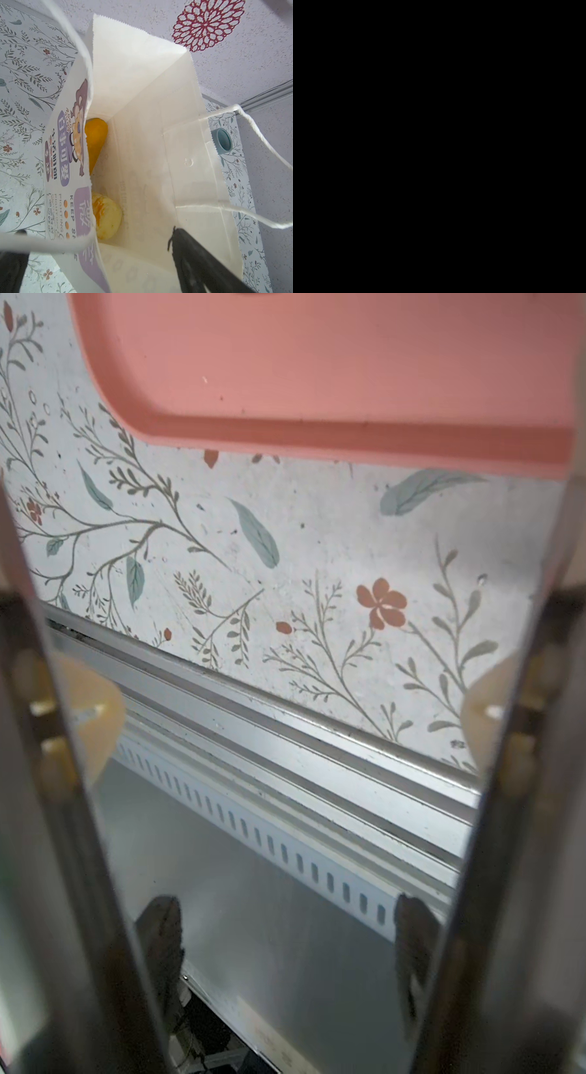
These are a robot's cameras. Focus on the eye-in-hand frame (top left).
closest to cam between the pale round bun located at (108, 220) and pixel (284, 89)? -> The pale round bun located at (108, 220) is closest.
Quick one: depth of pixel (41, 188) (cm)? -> Maybe 28.2cm.
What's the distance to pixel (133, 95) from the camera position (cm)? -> Pixel (133, 95) sits about 24.9cm away.
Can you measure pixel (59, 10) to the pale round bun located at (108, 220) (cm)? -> 50.0cm
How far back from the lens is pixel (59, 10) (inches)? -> 15.3in from the camera.
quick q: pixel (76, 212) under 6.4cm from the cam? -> No
